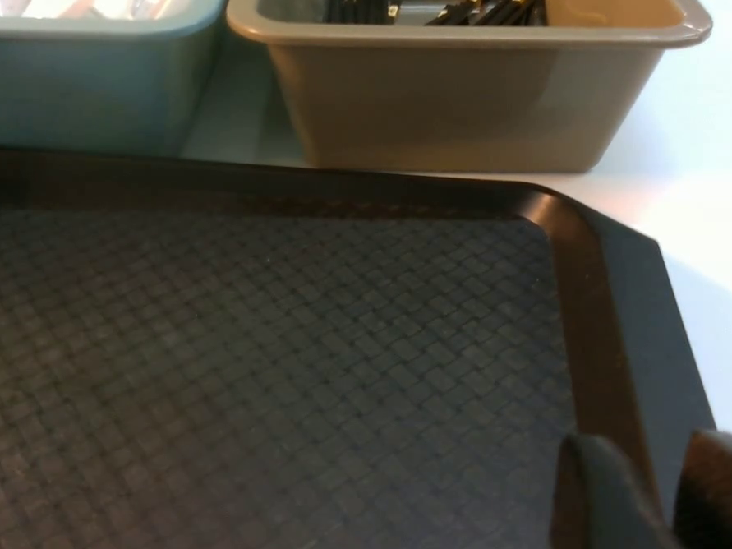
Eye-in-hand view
(1) Tell me if pixel 420,230 is nearer to the camera than 20 cm. Yes or no?
Solution: No
(2) what is distance of pixel 70,477 to the camera
No need to be exact.
Solution: 27 cm
(3) what's the real distance pixel 471,396 to pixel 642,52
No need to be exact.
Solution: 19 cm
(4) distance camera pixel 471,396
No need to be exact.
Solution: 30 cm
(5) which of pixel 661,449 and pixel 281,291 does the camera see from farther away
Solution: Pixel 281,291
